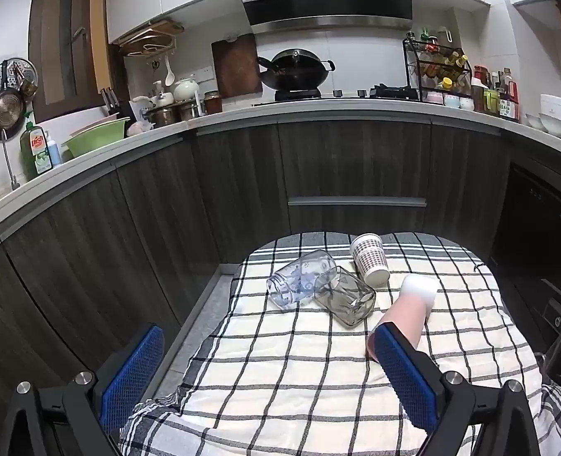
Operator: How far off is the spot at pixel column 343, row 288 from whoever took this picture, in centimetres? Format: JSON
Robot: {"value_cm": 44}
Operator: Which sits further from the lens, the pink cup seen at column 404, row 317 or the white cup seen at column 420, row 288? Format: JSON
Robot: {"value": "white cup"}
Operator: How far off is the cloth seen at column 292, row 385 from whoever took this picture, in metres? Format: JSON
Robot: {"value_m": 0.30}
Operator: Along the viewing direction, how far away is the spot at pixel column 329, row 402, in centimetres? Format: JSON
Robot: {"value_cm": 27}
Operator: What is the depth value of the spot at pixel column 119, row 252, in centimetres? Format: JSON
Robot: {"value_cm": 62}
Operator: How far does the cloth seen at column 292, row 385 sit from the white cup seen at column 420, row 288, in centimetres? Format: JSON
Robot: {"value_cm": 25}
